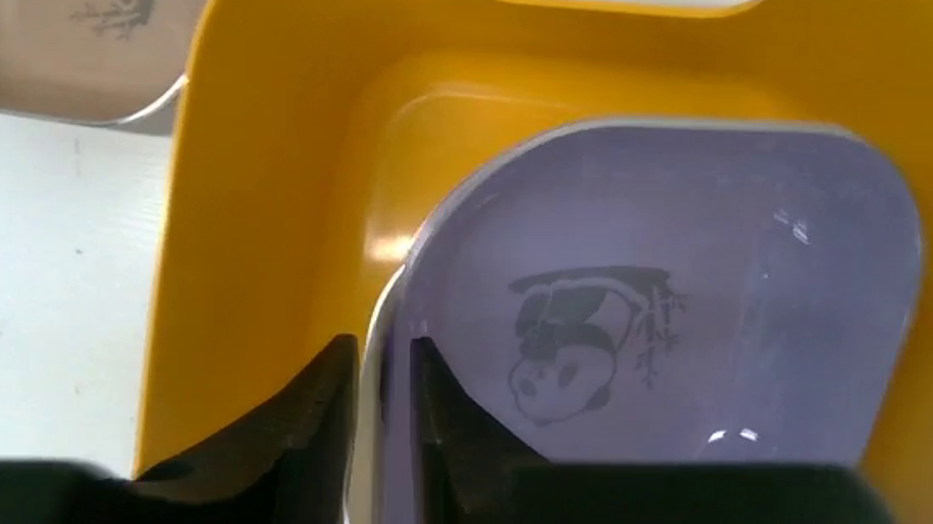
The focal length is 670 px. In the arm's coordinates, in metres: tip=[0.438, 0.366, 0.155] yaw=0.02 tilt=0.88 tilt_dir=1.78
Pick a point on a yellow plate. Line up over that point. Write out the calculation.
Yellow plate: pixel (361, 76)
Spot straight below the gripper: (396, 343)
Error right in the image: about -0.035 m
Error up in the image: about 0.090 m
Image right, in the arm's axes = (cos(yaw), sin(yaw)) = (cos(0.02), sin(0.02)) = (1.000, 0.020)
Image up, in the arm's axes = (-sin(yaw), cos(yaw)) = (-0.020, 1.000)
Move = error right * image right + error up * image up = -0.035 * (1.000, 0.020) + 0.090 * (-0.020, 1.000) = (-0.037, 0.089) m
Goal = tip + move = (0.438, 0.366) + (-0.037, 0.089) = (0.401, 0.455) m
Length of the move = sqrt((-0.037)^2 + 0.089^2) = 0.096 m
Lined up before moving (within 0.02 m)? 0.096 >= 0.02, so no
